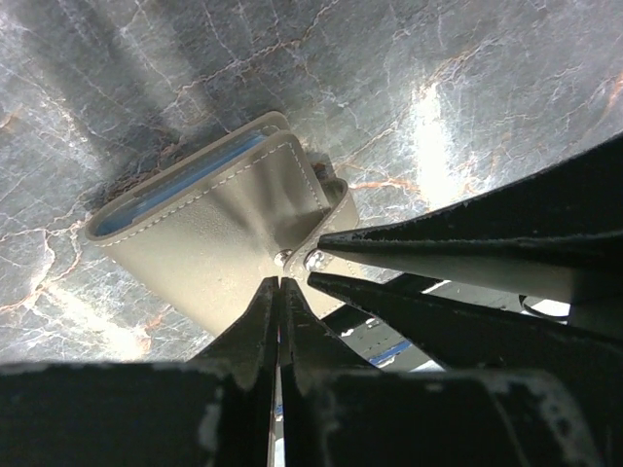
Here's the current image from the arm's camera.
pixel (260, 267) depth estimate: 16.5 centimeters
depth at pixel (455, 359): 8.9 centimeters
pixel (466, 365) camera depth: 8.6 centimeters
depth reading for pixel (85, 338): 18.1 centimeters
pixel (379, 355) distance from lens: 32.0 centimeters
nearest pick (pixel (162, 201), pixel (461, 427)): Pixel (461, 427)
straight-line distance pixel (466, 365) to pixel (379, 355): 24.3 centimeters
